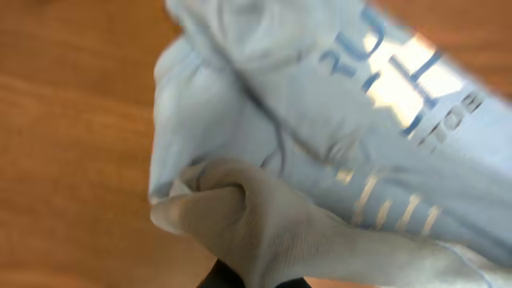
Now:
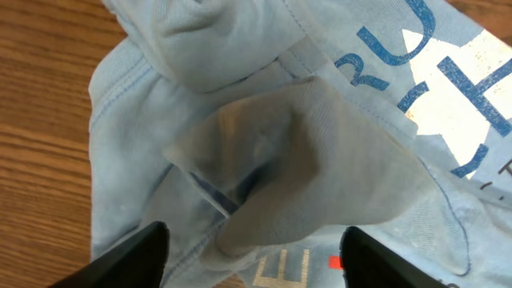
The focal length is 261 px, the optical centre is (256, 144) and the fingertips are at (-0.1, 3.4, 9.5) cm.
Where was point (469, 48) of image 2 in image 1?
[407, 47]
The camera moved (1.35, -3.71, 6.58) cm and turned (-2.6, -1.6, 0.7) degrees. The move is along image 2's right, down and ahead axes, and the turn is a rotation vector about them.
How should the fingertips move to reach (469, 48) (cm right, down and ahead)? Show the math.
Same point in image 1: (407, 47)
Lens distortion: small
Without the rotation = (407, 47) rotated by (2.6, 1.6, -0.7) degrees = (419, 30)
Disparity in x = 419 − 469 = -50 px
Pixels from centre = 419 − 256 = 163 px
Depth = (focal length × move right − pixels from centre × move ahead) / disparity = (261 × 1.35 − 163 × 6.58) / (-50) = (352.35 − 1072.54) / (-50) = -720.19 / (-50) = 14.4 cm
Right of the camera ≈ 11.9 cm
Down from the camera ≈ -5.4 cm
From the fingertips = (right, down, depth) − fingertips = (11.9, -5.4, 14.4) − (-0.1, 3.4, 9.5) = (12.0, -8.8, 4.9) cm
Between the fingers? no
